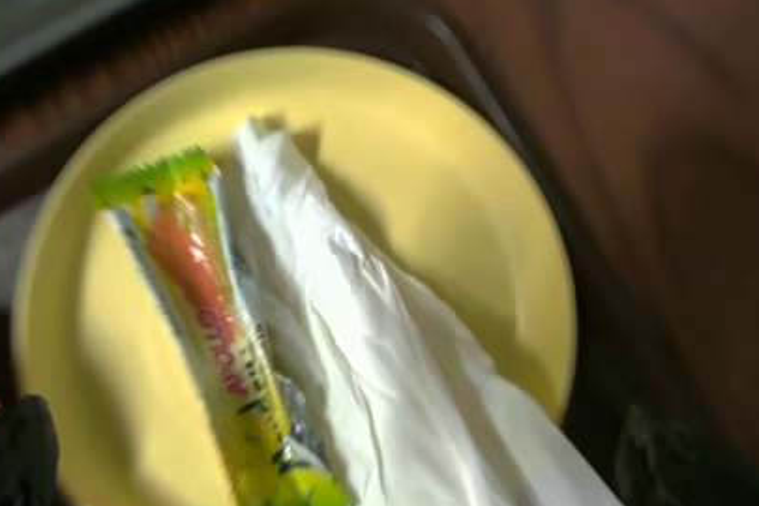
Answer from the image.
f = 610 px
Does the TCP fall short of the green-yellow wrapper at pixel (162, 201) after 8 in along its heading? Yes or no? No
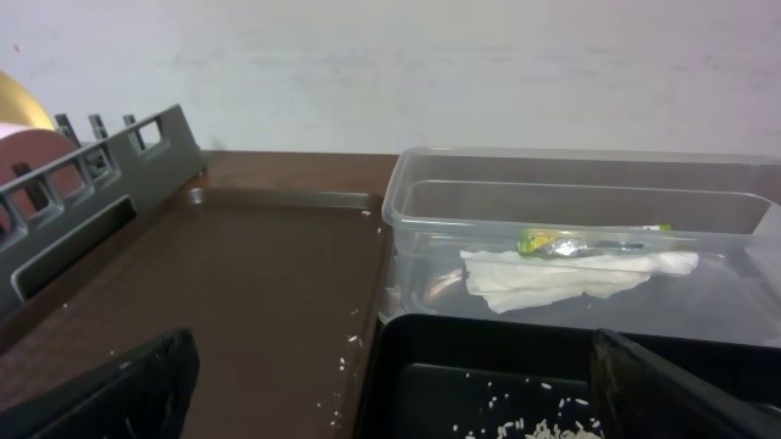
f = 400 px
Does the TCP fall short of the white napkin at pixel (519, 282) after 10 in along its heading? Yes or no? No
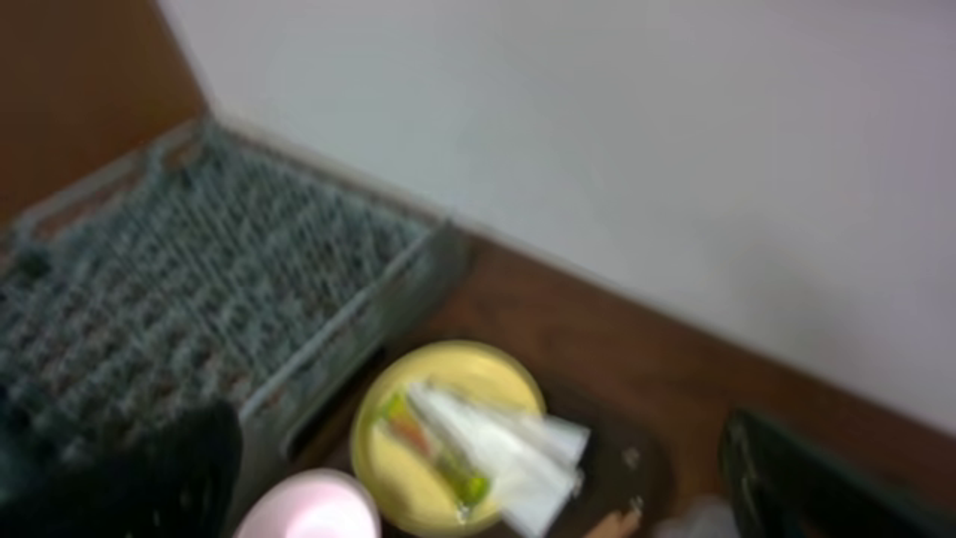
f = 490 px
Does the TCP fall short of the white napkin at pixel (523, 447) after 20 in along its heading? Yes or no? No
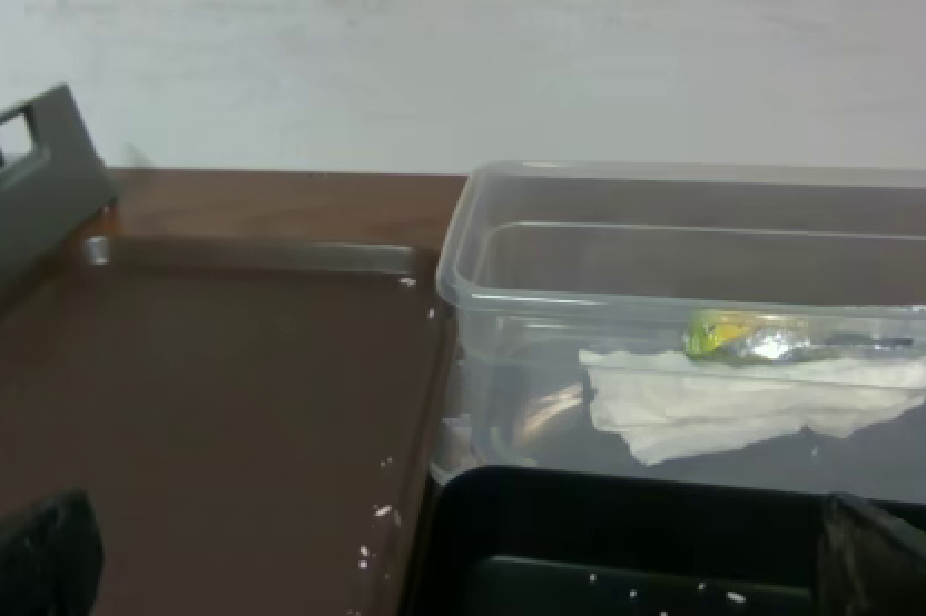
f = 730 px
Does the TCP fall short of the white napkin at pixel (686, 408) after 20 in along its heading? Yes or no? No
